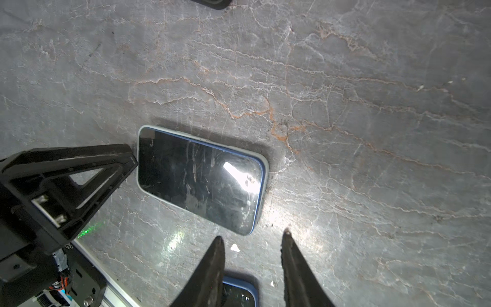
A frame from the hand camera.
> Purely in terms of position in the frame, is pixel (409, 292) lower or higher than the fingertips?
In the frame, pixel (409, 292) appears lower than the fingertips.
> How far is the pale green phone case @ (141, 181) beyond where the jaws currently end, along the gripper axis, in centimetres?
Estimated 10.2 centimetres.
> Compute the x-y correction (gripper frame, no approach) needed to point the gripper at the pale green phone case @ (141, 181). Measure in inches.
Move 4.9 inches left and 1.4 inches down.
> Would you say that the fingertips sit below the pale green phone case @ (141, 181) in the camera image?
Yes.
